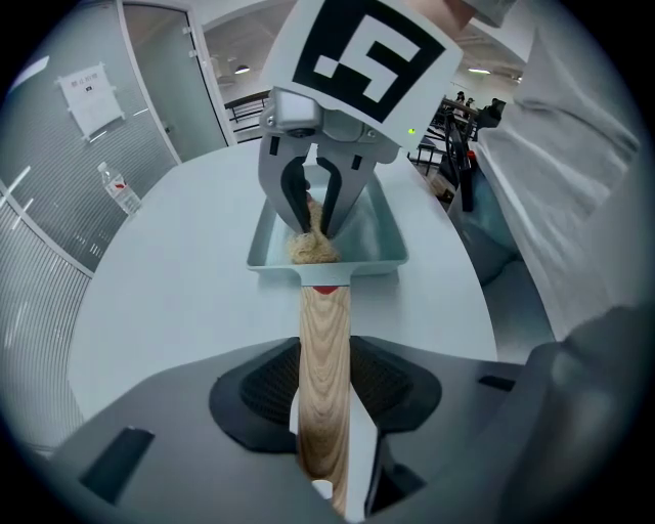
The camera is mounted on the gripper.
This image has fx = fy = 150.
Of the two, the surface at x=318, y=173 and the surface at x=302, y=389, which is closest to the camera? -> the surface at x=302, y=389
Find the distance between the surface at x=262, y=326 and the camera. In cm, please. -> 13.2 centimetres
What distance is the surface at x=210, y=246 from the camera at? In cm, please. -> 18.9 centimetres
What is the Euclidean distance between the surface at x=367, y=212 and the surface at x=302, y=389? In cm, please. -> 21.5 centimetres
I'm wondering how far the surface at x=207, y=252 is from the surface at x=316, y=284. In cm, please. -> 16.9 centimetres
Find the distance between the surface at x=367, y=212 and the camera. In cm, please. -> 20.8 centimetres
